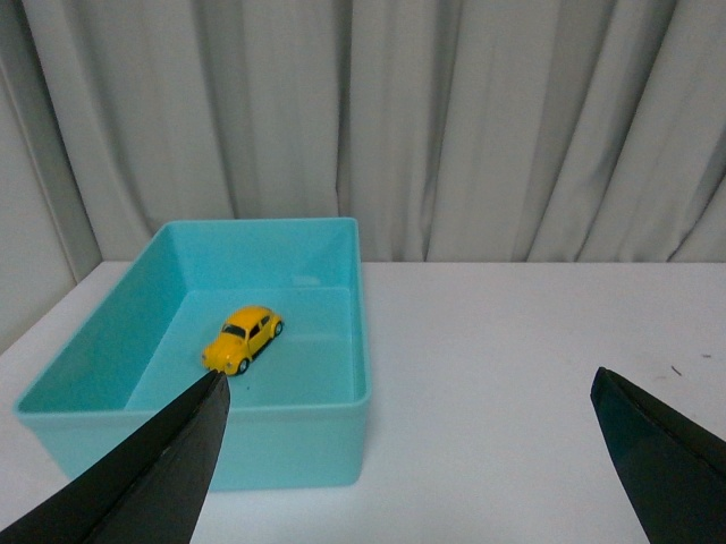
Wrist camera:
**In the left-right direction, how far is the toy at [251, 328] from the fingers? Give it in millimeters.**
left 120

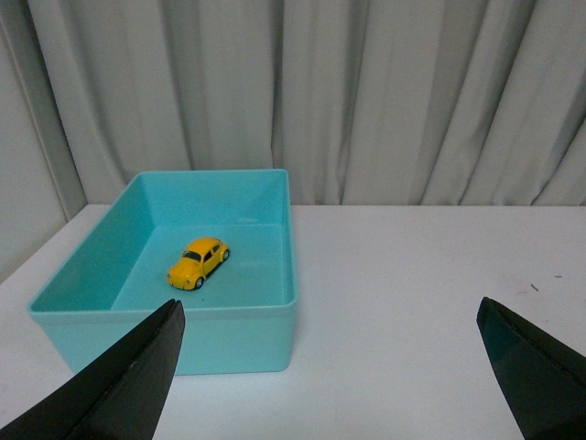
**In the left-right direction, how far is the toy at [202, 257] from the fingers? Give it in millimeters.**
left 125

